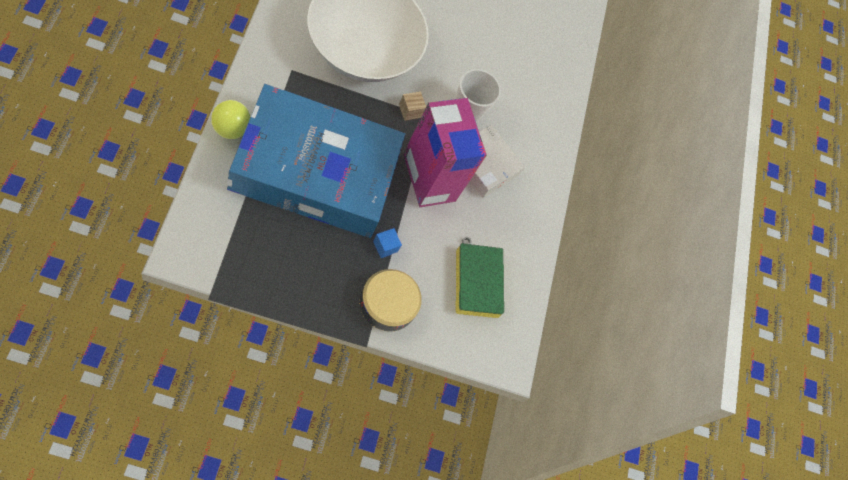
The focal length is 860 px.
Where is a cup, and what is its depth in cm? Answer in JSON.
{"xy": [479, 91], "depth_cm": 138.5}
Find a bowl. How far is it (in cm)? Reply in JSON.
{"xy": [368, 36], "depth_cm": 141.1}
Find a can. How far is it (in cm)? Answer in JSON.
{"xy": [390, 300], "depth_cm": 121.2}
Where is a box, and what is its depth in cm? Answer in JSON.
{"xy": [444, 152], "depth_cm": 118.3}
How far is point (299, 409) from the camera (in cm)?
193.2
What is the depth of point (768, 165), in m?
2.543
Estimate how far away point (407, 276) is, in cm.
123.2
